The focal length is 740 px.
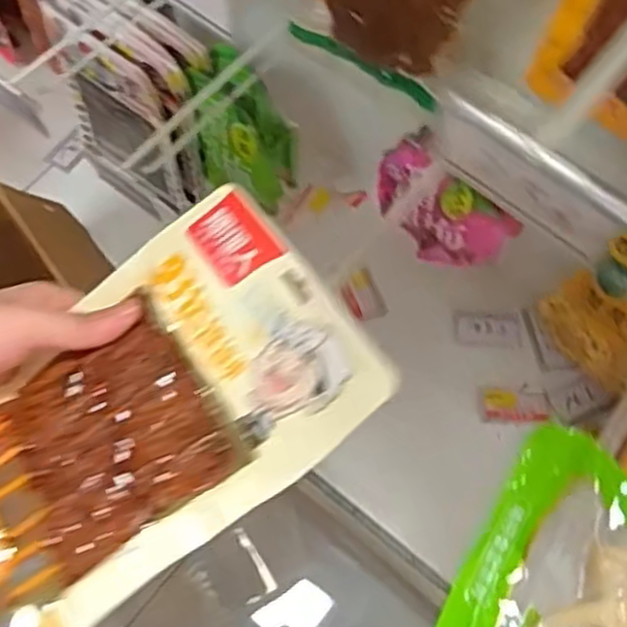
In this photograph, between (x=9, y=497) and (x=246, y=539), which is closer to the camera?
(x=9, y=497)

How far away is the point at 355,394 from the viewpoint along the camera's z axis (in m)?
0.368

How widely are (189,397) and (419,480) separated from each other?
1.812 feet

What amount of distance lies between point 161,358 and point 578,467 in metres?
0.221

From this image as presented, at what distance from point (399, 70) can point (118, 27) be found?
30.1 cm

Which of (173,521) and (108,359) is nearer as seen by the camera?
(173,521)

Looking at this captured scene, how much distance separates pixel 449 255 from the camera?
80.7cm

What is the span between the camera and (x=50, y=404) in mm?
412

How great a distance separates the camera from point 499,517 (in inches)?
15.97

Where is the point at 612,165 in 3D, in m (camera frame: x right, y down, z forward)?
(0.261, -0.131, 0.661)

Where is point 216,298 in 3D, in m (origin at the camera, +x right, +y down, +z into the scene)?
(-0.055, -0.009, 0.415)

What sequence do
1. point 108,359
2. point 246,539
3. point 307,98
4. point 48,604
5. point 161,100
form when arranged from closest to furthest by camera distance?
point 48,604
point 108,359
point 161,100
point 307,98
point 246,539

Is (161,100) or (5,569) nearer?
(5,569)

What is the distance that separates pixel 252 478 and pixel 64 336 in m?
0.130

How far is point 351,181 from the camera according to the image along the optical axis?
1011 mm

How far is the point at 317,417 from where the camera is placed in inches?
14.73

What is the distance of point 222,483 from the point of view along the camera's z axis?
37.2 centimetres

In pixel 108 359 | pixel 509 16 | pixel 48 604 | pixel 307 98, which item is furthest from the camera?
pixel 307 98

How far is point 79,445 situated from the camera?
0.394 m

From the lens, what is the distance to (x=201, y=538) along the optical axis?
365mm

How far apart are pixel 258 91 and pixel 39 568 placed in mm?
495

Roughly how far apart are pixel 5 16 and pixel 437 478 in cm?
87.7

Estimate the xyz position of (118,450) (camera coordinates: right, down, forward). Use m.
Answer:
(-0.102, 0.070, 0.386)
